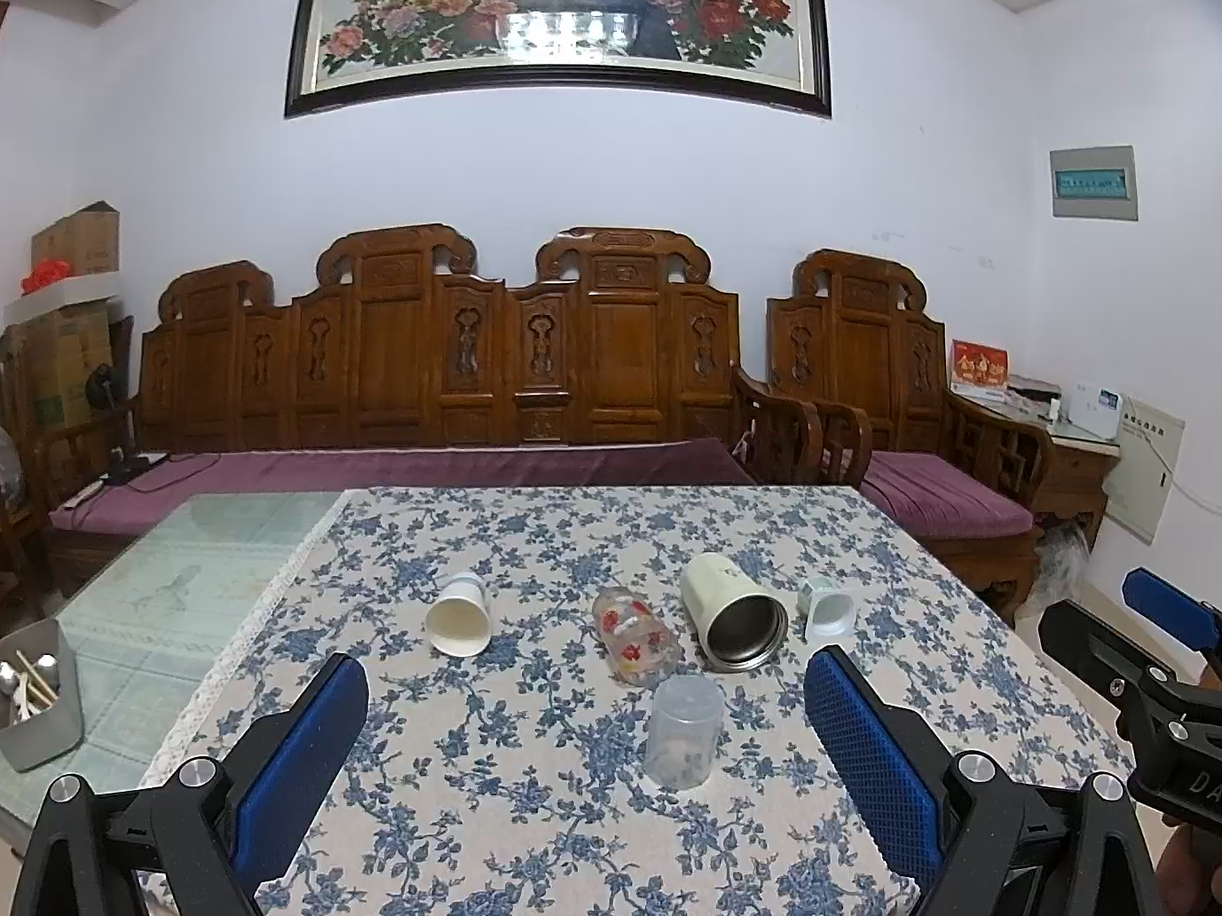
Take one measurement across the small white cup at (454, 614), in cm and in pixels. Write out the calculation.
True size ≈ 6.7 cm
Edge pixels: (426, 614), (490, 614)
Size in the image = 490 - 426 = 64 px
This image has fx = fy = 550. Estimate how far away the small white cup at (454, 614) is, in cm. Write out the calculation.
Distance = focal length × true size / size in the image = 550 × 6.7 / 64 = 57.6 cm
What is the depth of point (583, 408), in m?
1.602
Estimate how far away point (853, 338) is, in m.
1.594
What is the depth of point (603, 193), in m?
1.477
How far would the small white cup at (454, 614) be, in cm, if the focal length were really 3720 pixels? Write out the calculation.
Distance = focal length × true size / size in the image = 3720 × 6.7 / 64 = 389.4 cm
